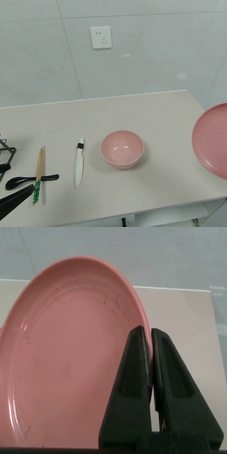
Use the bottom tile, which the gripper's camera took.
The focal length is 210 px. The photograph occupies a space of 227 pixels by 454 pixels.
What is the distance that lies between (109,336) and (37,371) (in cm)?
7.9

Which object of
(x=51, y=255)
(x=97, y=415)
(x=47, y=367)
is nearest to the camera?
(x=97, y=415)

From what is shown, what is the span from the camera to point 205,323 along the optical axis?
55.9cm

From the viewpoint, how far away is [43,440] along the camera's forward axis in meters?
0.16

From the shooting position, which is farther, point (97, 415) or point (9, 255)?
point (9, 255)

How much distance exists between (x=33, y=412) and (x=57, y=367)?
0.04m

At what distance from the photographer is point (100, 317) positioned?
0.16 meters

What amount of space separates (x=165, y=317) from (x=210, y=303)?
0.509 feet

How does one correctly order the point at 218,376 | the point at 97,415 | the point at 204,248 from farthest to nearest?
the point at 204,248
the point at 218,376
the point at 97,415

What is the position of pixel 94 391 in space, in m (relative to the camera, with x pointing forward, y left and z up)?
(0.149, 0.013, -0.036)

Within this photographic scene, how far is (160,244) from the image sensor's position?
57.8 centimetres

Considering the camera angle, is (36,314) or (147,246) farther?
(147,246)

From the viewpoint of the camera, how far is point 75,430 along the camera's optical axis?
0.492 ft

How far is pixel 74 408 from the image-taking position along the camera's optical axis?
0.515ft

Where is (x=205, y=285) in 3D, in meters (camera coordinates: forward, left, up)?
(0.621, -0.288, 0.174)

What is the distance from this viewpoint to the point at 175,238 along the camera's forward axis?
55.7cm

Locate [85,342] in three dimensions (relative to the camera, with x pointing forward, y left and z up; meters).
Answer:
(0.163, 0.021, -0.001)

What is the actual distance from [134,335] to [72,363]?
77mm

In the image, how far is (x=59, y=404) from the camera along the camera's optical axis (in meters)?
0.17

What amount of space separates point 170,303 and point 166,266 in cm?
11.5

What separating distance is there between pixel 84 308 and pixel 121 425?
0.12 m

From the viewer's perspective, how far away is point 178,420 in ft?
0.23

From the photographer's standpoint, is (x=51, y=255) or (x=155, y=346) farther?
(x=51, y=255)
